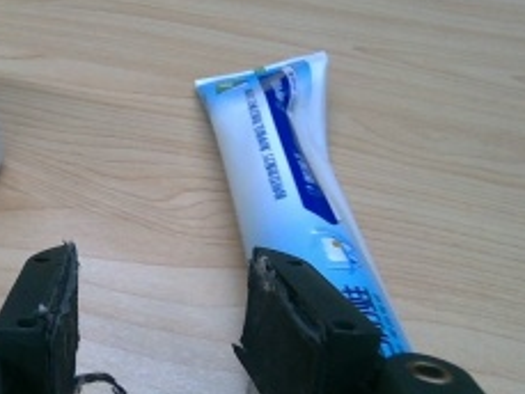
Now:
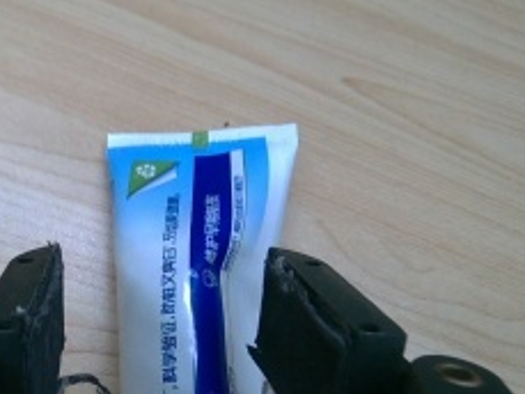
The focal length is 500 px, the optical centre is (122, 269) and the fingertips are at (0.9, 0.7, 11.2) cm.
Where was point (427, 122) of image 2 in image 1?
[422, 65]
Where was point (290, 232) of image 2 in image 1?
[333, 124]
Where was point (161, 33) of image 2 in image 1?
[221, 34]
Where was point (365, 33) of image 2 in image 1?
[365, 24]
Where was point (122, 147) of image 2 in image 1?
[207, 82]
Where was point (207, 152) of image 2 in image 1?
[266, 73]
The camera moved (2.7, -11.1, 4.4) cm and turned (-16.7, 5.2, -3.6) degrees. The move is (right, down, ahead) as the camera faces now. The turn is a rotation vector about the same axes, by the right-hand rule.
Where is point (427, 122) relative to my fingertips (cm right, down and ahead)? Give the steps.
Match in image 1: (422, 65)
Lens distortion: small
Corrected for the turn = (422, 65) rotated by (16.7, -5.2, 3.6) degrees = (427, -94)
Parallax in y = -94 − 122 = -216 px
Pixels from centre = -94 − 269 = -363 px
Depth = (focal length × move down − pixels from centre × move ahead) ÷ parallax = (500 × (-11.1) − (-363) × 4.4) ÷ (-216) = (-5550 − (-1597.2)) ÷ (-216) = -3952.8 ÷ (-216) = 18.3 cm
Right of the camera ≈ 11.3 cm
Down from the camera ≈ -5.5 cm
Offset = (right, down, depth) − fingertips = (11.3, -5.5, 18.3) − (0.9, 0.7, 11.2) = (10.4, -6.2, 7.1) cm
Would the fingertips close on that exact spot? no
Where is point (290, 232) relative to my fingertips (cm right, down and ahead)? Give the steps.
Match in image 1: (333, 124)
Lens distortion: small
Corrected for the turn = (333, 124) rotated by (16.7, -5.2, 3.6) degrees = (320, -30)
Parallax in y = -30 − 232 = -262 px
Pixels from centre = -30 − 269 = -299 px
Depth = (focal length × move down − pixels from centre × move ahead) ÷ parallax = (500 × (-11.1) − (-299) × 4.4) ÷ (-262) = (-5550 − (-1315.6)) ÷ (-262) = -4234.4 ÷ (-262) = 16.2 cm
Right of the camera = (x − centre x) × depth ÷ focal length = (290 − 122) × 16.2 ÷ 500 = 5.4 cm
Down from the camera = (y − centre y) × depth ÷ focal length = (232 − 269) × 16.2 ÷ 500 = -1.2 cm
Offset = (right, down, depth) − fingertips = (5.4, -1.2, 16.2) − (0.9, 0.7, 11.2) = (4.5, -1.9, 5.0) cm
Would the fingertips close on that exact spot? no
